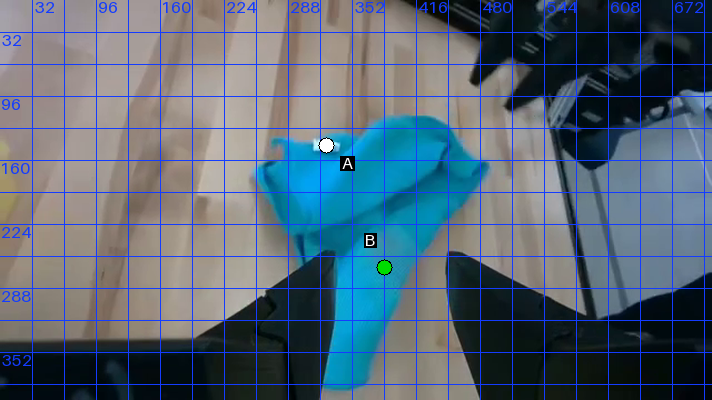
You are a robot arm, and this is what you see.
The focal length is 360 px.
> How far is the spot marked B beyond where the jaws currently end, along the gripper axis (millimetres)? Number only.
141
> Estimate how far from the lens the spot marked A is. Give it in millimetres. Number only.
311
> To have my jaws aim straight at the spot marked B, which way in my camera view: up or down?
down
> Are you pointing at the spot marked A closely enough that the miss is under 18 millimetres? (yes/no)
no
